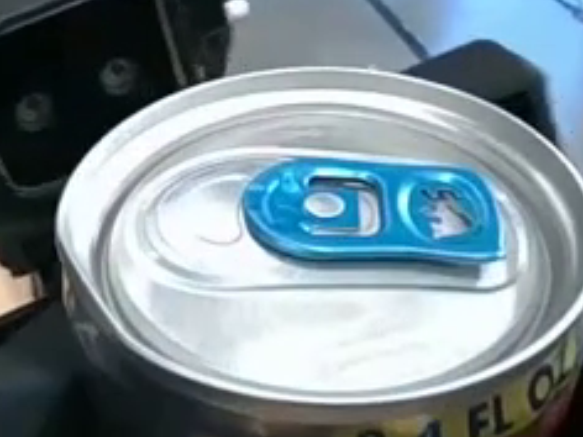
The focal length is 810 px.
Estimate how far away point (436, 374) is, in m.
0.068
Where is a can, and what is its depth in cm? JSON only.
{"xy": [334, 238], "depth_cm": 7.9}
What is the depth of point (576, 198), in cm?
8.3
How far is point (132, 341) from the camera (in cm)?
7.0
